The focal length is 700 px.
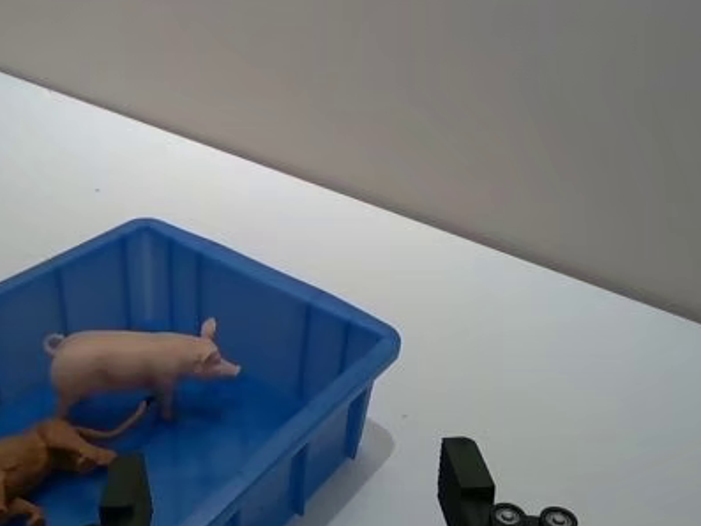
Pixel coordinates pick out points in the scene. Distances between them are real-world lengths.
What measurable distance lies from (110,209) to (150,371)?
0.245 metres

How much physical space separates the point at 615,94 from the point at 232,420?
0.323 metres

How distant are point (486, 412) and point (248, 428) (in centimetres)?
13.5

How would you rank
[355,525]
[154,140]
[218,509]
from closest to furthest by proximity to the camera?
[218,509] → [355,525] → [154,140]

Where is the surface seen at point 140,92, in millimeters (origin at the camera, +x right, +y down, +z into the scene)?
(-214, -174, 694)

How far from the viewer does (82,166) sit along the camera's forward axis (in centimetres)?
59.7

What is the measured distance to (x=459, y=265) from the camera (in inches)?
20.88

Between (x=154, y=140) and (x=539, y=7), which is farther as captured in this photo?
(x=154, y=140)

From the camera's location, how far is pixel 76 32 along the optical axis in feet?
2.313

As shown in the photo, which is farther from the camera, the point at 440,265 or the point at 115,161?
the point at 115,161

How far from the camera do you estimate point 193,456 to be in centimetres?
33.9

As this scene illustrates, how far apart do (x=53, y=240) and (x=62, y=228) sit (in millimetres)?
18

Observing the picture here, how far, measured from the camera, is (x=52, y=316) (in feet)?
1.160

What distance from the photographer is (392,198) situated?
59.4 centimetres

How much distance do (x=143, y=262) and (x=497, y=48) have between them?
28.7 cm

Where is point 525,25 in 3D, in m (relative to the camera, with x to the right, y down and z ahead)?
(0.116, -0.159, 0.487)

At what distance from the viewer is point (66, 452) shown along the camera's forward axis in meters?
0.309

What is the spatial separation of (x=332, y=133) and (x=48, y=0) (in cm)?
36.0

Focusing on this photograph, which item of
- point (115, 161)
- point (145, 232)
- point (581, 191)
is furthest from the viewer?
point (115, 161)

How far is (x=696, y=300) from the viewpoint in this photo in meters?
0.498

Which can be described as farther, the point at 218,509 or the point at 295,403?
the point at 295,403

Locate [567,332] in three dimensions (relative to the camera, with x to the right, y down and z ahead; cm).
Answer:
(14.1, 4.6, 47.1)

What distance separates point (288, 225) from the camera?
55.2cm
